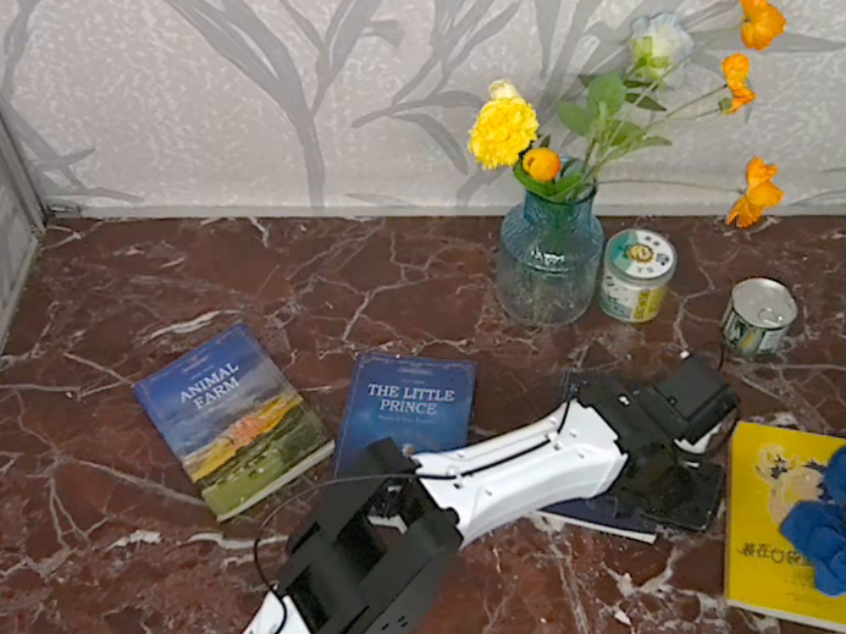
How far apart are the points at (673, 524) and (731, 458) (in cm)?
17.3
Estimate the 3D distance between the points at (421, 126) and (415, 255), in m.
0.17
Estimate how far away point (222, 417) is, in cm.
101.6
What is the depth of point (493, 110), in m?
0.91
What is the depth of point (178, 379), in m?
1.05
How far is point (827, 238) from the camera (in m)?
1.22
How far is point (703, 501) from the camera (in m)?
0.84
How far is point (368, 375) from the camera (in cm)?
106.1
